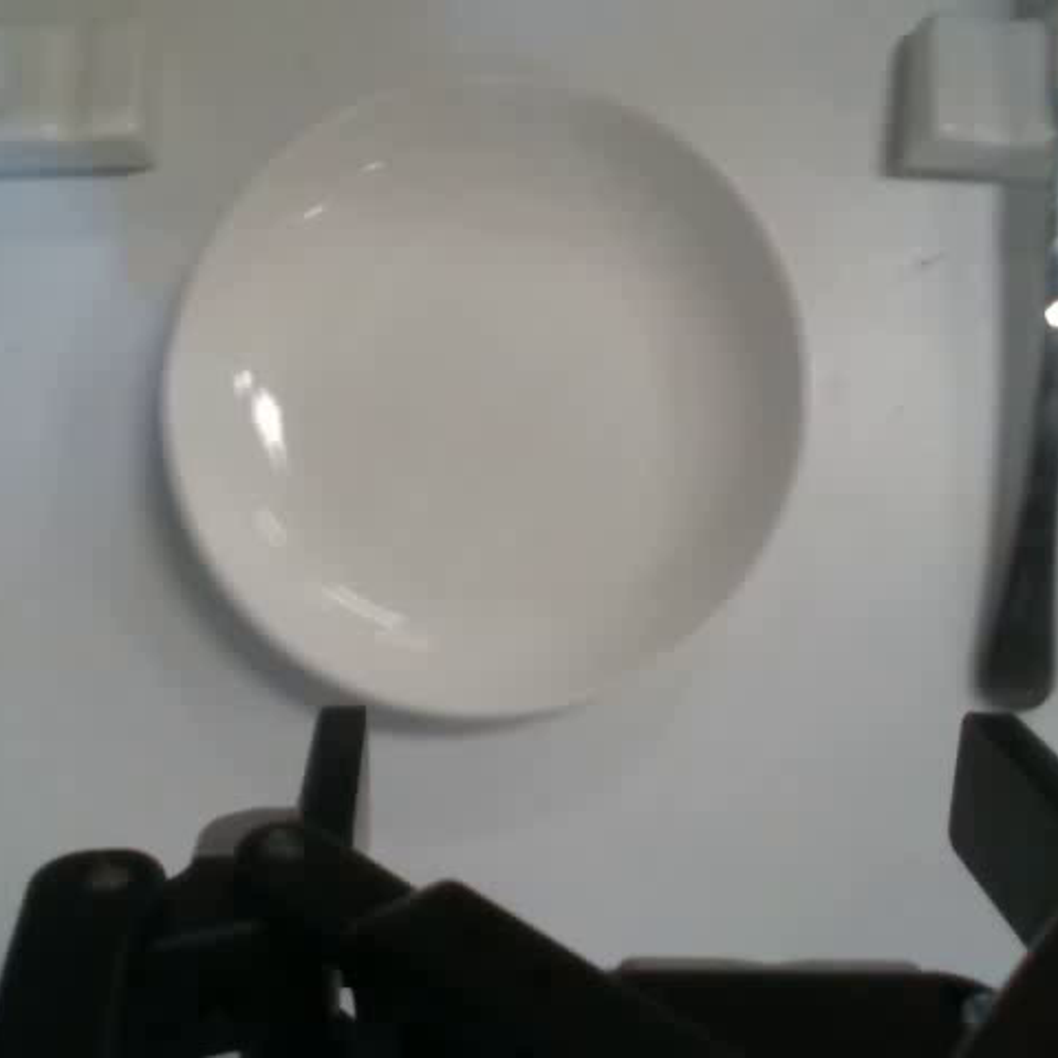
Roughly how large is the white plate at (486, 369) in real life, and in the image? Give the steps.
Actual size ~ 18.1 cm
Edges: (320, 672), (649, 124)
Apparent size = sqrt((649 - 320)**2 + (672 - 124)**2) = 639 px
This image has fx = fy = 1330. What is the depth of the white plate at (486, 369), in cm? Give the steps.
Depth = focal length * actual size / apparent size = 1330 * 18.1 / 639 = 37.7 cm
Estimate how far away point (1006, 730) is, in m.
0.157
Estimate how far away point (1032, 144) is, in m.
0.382
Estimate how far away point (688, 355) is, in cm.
38.6
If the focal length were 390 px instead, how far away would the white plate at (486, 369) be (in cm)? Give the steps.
Depth = focal length * actual size / apparent size = 390 * 18.1 / 639 = 11.0 cm
